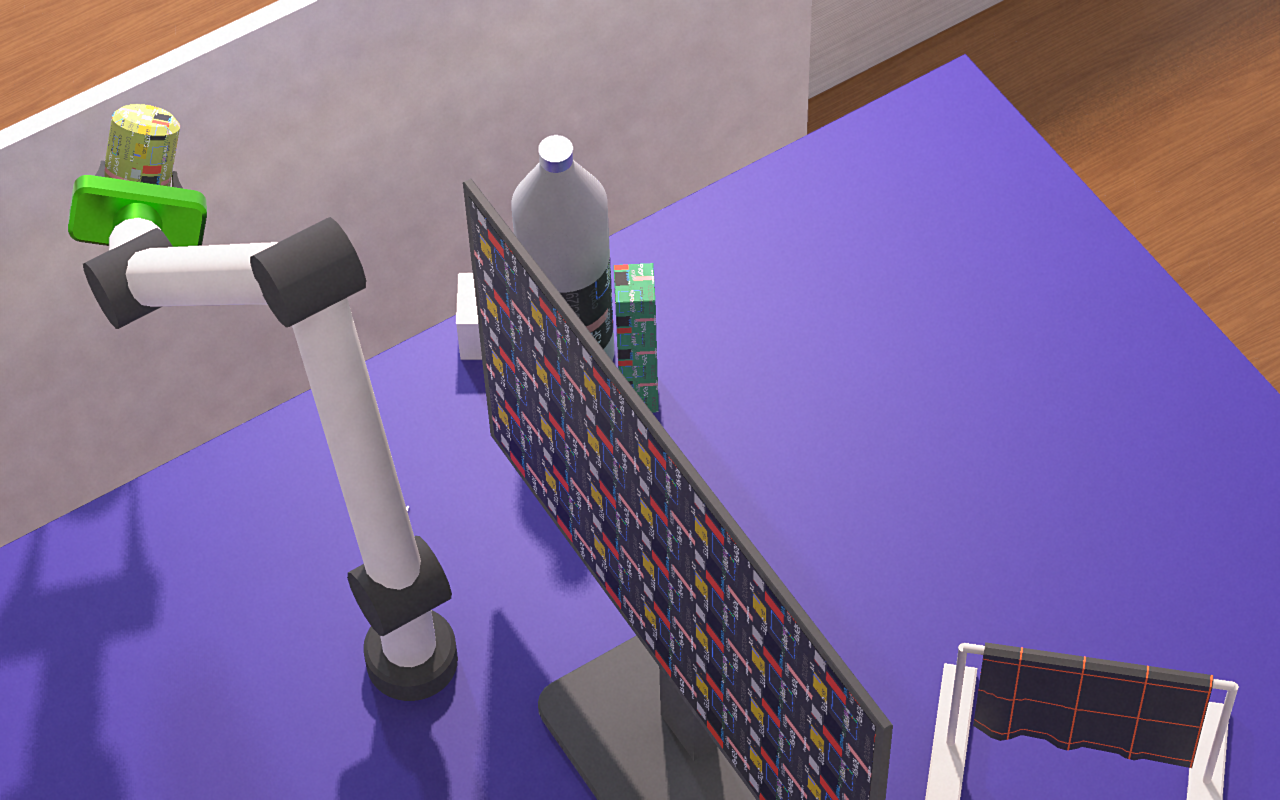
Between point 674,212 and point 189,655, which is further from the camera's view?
point 674,212

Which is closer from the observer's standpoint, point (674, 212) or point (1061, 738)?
point (1061, 738)

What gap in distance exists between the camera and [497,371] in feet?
8.56

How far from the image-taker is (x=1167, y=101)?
4.22m

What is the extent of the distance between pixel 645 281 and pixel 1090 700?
564 millimetres

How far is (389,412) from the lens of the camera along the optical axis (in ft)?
9.55

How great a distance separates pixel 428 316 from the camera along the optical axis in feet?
11.45

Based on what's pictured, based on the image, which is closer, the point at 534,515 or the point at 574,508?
the point at 574,508

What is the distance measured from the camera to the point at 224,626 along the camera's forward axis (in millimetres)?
2778

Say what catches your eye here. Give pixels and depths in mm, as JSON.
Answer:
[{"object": "monitor", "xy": [659, 577], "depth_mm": 2464}]

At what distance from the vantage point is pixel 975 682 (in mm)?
2717

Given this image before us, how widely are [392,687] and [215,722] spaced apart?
0.16 meters

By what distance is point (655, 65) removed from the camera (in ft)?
11.09

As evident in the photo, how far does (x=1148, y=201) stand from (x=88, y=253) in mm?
1647

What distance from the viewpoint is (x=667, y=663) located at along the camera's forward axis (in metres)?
2.56

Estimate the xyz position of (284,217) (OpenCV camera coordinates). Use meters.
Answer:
(-0.378, -0.194, 3.205)

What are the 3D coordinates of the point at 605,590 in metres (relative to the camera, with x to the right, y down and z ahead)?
(-0.030, 0.166, 2.634)

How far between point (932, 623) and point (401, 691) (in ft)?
1.60
